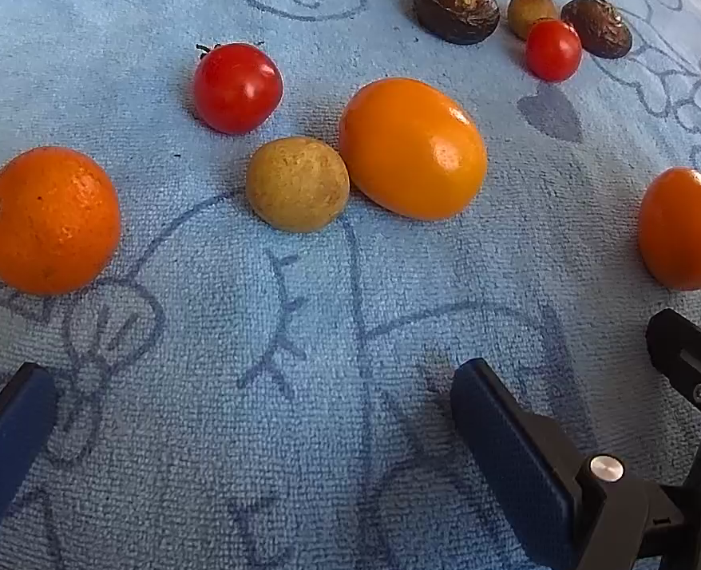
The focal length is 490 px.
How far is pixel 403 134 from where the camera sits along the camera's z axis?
12.4 centimetres

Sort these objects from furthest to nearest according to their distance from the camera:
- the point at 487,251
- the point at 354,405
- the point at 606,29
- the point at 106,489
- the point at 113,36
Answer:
the point at 606,29
the point at 113,36
the point at 487,251
the point at 354,405
the point at 106,489

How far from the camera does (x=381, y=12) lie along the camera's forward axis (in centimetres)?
19.9

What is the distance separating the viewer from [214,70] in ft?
0.439

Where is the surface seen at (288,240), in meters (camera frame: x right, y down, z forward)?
(-0.017, -0.012, 0.135)

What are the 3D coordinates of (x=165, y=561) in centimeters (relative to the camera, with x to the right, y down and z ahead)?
(-3.6, 6.1, 8.8)

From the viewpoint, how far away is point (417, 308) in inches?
5.17

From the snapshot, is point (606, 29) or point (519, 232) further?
point (606, 29)

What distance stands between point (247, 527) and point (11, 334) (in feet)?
0.251

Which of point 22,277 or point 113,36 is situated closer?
point 22,277

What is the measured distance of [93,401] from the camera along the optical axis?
0.102 metres

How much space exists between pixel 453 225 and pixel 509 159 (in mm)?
40

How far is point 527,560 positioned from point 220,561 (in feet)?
0.232

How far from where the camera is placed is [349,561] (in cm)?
9.6

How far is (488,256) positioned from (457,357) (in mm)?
34

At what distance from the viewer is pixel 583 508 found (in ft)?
0.232

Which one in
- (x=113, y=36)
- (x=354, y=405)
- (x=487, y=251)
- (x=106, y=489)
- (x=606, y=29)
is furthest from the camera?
(x=606, y=29)

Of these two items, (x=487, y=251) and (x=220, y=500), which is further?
(x=487, y=251)

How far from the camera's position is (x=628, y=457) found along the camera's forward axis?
0.382 feet

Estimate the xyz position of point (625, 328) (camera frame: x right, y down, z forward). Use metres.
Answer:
(0.088, 0.016, 0.138)

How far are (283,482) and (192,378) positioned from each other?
0.107 feet

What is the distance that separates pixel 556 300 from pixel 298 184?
0.083 meters

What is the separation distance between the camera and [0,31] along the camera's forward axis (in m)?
0.157
